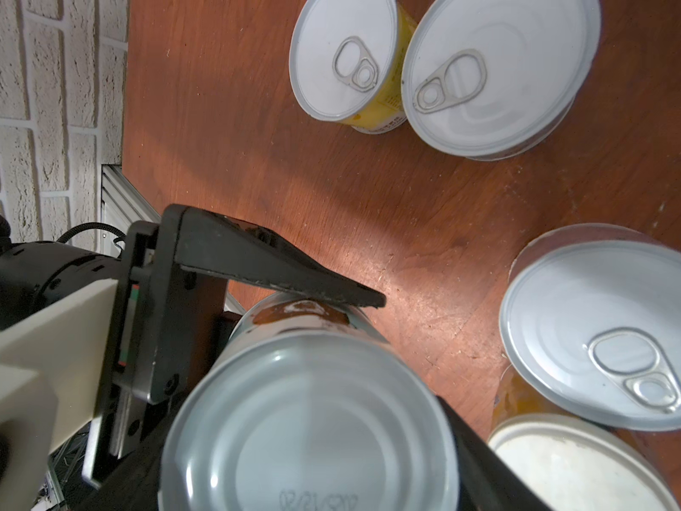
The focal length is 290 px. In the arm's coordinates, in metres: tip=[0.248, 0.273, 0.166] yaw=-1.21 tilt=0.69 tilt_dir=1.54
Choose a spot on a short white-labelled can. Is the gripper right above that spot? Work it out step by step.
Short white-labelled can: at (306, 420)
Going straight down, the gripper lands at: (306, 412)
Error right in the picture ≈ 0.014 m
Error up in the picture ≈ 0.018 m, after correcting for the viewing angle (in raw pixels, the point is below the landing spot)
Picture right, in the arm's axes = (cos(yaw), sin(yaw)) = (cos(-1.21), sin(-1.21)) = (0.353, -0.936)
Picture up, in the arm's axes = (-sin(yaw), cos(yaw)) = (0.936, 0.353)
Move = error right × picture right + error up × picture up = 0.014 × (0.353, -0.936) + 0.018 × (0.936, 0.353) = (0.022, -0.007) m
Goal = tip + move = (0.248, 0.273) + (0.022, -0.007) = (0.270, 0.266) m
Distance to move = √(0.022² + (-0.007)²) = 0.023 m
Lined up (within 0.02 m)? 0.023 ≥ 0.02, so no
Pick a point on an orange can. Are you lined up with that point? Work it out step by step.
Orange can: at (620, 337)
Going straight down, the gripper lands at: (306, 412)
Error right in the picture ≈ 0.087 m
Error up in the picture ≈ 0.011 m
Picture right, in the arm's axes = (cos(yaw), sin(yaw)) = (cos(-1.21), sin(-1.21)) = (0.353, -0.936)
Picture up, in the arm's axes = (-sin(yaw), cos(yaw)) = (0.936, 0.353)
Move = error right × picture right + error up × picture up = 0.087 × (0.353, -0.936) + 0.011 × (0.936, 0.353) = (0.041, -0.078) m
Goal = tip + move = (0.248, 0.273) + (0.041, -0.078) = (0.289, 0.195) m
Distance to move = √(0.041² + (-0.078)²) = 0.088 m
Lined up (within 0.02 m)? 0.088 ≥ 0.02, so no
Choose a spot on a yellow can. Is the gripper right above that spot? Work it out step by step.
Yellow can: at (344, 66)
Going straight down, the gripper lands at: (306, 412)
Error right in the picture ≈ -0.047 m, after correcting for the viewing angle (in raw pixels, the point is right of the landing spot)
Error up in the picture ≈ 0.132 m
Picture right, in the arm's axes = (cos(yaw), sin(yaw)) = (cos(-1.21), sin(-1.21)) = (0.353, -0.936)
Picture up, in the arm's axes = (-sin(yaw), cos(yaw)) = (0.936, 0.353)
Move = error right × picture right + error up × picture up = -0.047 × (0.353, -0.936) + 0.132 × (0.936, 0.353) = (0.107, 0.091) m
Goal = tip + move = (0.248, 0.273) + (0.107, 0.091) = (0.355, 0.364) m
Distance to move = √(0.107² + 0.091²) = 0.140 m
Lined up (within 0.02 m)? 0.140 ≥ 0.02, so no
